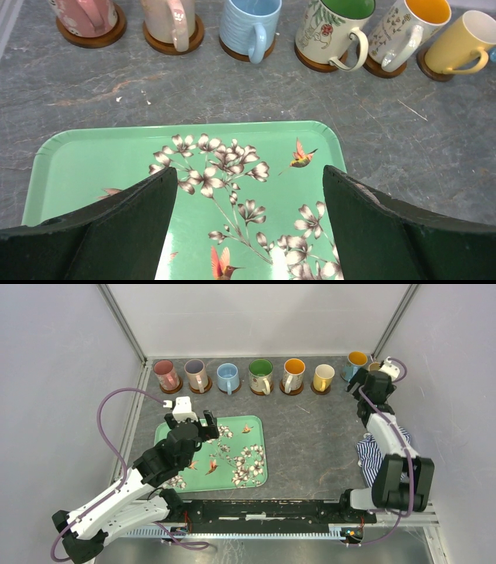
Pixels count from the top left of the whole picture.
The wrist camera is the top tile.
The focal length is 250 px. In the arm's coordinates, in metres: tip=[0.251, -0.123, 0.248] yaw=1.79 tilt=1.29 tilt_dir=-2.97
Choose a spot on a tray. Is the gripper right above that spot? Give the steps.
Tray: at (76, 151)
Spot straight below the gripper: (223, 217)
Gap right in the image ~ -0.216 m
Gap up in the image ~ 0.087 m
Image right, in the arm's axes = (cos(yaw), sin(yaw)) = (cos(1.79), sin(1.79)) = (-0.217, 0.976)
Image up, in the arm's axes = (-sin(yaw), cos(yaw)) = (-0.976, -0.217)
Move = gap right * image right + gap up * image up = -0.216 * (-0.217, 0.976) + 0.087 * (-0.976, -0.217) = (-0.038, -0.230) m
Goal = tip + move = (0.251, -0.123) + (-0.038, -0.230) = (0.213, -0.353) m
Length of the move = sqrt((-0.038)**2 + (-0.230)**2) = 0.233 m
Lined up (within 0.02 m)? 0.233 >= 0.02, so no
